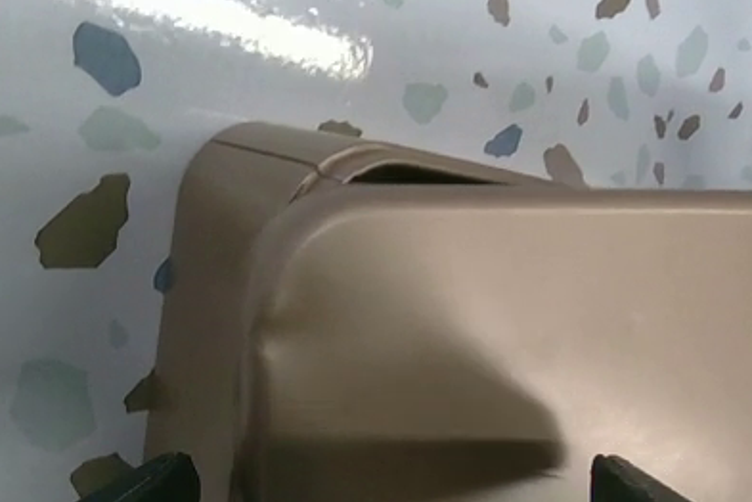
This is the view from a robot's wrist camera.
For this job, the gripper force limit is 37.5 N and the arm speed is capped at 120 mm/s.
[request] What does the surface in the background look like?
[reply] It is a shiny, pale surface with a terrazzo-like pattern of scattered coloured chips.
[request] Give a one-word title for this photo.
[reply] Container
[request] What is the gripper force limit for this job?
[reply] The gripper force limit is 37.5 N.
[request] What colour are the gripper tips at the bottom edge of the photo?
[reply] The gripper tips are black.
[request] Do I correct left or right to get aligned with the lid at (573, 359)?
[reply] right
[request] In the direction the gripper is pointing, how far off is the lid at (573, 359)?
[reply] 0.014 meters
